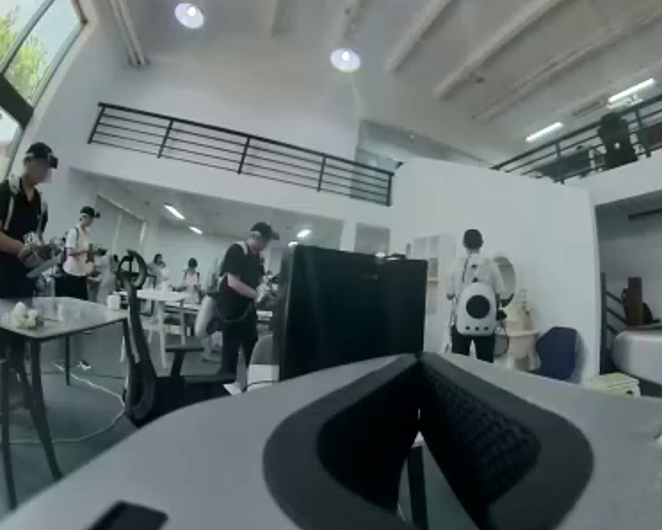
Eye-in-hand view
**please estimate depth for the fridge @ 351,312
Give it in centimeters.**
78.3

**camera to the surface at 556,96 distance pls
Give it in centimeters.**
438.9

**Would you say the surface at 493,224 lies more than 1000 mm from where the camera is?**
yes

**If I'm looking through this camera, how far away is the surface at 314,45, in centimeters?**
516.5

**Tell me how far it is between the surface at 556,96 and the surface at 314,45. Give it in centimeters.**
635.2

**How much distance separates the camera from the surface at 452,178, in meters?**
3.615

